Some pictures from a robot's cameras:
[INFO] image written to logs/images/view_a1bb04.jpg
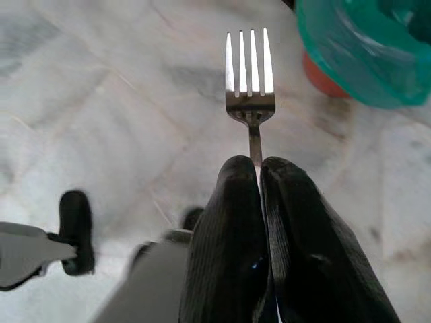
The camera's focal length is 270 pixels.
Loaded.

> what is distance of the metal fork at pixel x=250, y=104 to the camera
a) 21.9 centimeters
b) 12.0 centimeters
b
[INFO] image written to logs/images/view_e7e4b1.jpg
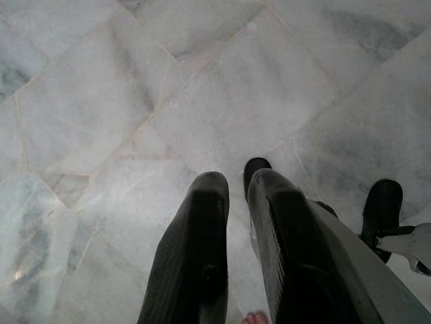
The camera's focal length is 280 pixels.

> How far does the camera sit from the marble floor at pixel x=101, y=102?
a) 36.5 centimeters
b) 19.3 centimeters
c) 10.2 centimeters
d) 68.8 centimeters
d
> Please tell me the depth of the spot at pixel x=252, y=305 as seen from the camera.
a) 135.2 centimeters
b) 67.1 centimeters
b
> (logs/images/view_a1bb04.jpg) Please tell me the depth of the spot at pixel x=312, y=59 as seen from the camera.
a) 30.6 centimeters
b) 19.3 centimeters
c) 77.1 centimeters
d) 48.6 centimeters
d
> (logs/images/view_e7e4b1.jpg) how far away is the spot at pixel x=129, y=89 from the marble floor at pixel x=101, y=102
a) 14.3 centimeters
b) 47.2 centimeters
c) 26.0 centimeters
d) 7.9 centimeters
d
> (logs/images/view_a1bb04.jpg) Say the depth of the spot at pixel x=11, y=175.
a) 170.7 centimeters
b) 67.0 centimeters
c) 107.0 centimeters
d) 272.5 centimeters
b
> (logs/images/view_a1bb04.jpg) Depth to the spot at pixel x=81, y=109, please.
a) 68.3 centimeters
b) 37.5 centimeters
a
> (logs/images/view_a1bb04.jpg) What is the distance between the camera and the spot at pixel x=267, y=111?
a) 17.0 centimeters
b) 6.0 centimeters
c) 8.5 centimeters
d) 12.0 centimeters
d
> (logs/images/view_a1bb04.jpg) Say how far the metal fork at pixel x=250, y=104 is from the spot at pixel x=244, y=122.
0.8 centimeters
